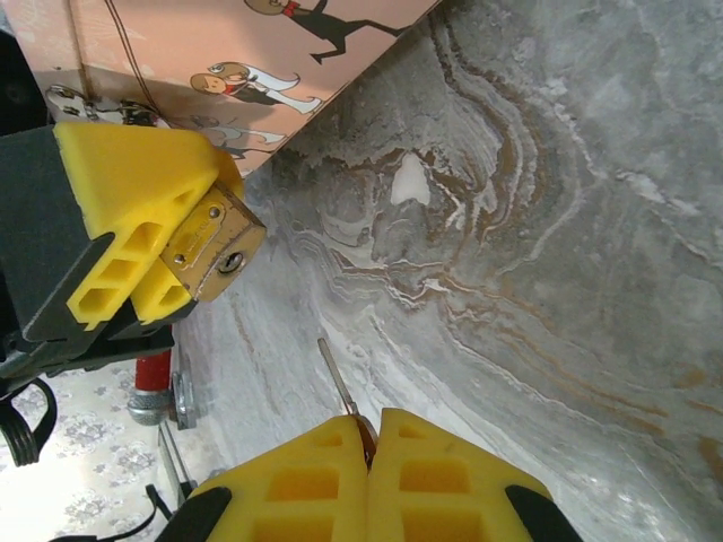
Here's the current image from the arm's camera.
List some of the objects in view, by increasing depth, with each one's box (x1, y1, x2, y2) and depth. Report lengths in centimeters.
1. pink cartoon box: [3, 0, 438, 173]; 12.6 cm
2. red handled tool: [128, 350, 171, 426]; 51.0 cm

